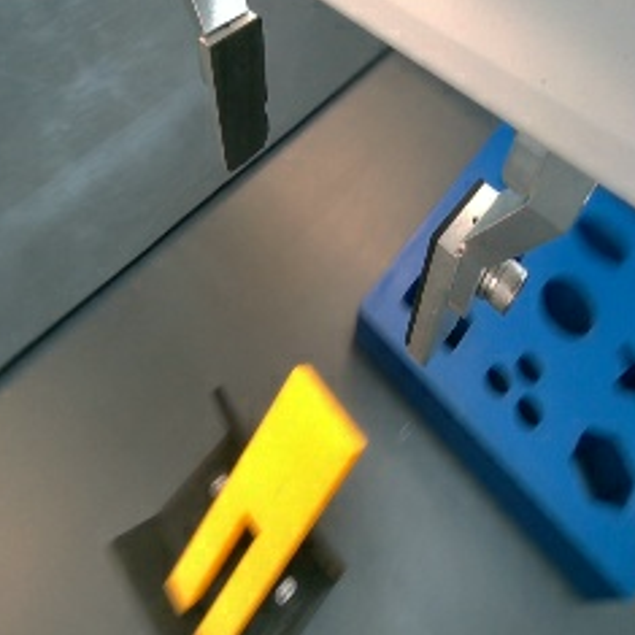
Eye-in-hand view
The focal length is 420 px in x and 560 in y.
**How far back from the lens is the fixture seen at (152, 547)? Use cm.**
29.8

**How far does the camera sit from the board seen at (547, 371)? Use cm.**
32.3

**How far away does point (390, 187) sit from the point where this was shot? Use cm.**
44.8

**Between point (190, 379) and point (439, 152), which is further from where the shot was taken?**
point (439, 152)

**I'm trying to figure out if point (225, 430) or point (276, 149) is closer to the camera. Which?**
point (225, 430)

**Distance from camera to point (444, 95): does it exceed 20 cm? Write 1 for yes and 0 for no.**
1

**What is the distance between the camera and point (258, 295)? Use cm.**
39.6

